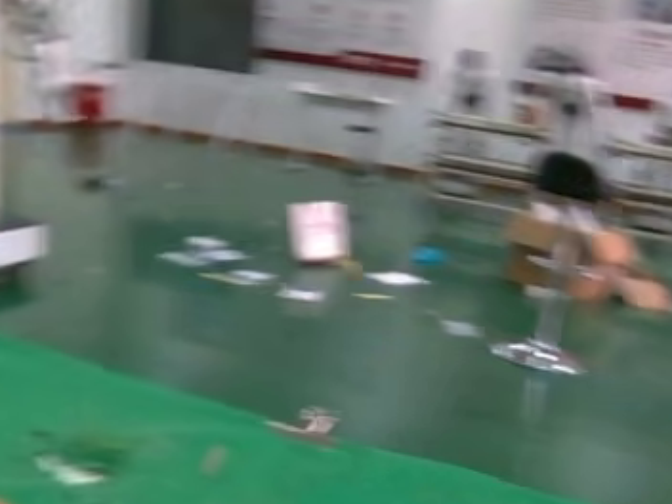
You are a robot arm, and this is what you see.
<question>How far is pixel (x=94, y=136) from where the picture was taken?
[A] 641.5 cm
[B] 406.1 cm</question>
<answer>A</answer>
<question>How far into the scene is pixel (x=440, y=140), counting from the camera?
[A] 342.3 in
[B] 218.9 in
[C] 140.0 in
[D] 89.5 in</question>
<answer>B</answer>
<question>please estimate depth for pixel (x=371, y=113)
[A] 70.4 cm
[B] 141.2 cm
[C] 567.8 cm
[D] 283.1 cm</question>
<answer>C</answer>
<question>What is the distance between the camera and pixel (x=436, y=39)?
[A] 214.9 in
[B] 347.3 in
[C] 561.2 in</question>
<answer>A</answer>
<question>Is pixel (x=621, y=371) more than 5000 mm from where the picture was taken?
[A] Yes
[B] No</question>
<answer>B</answer>
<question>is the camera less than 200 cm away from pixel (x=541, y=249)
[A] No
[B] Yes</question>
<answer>A</answer>
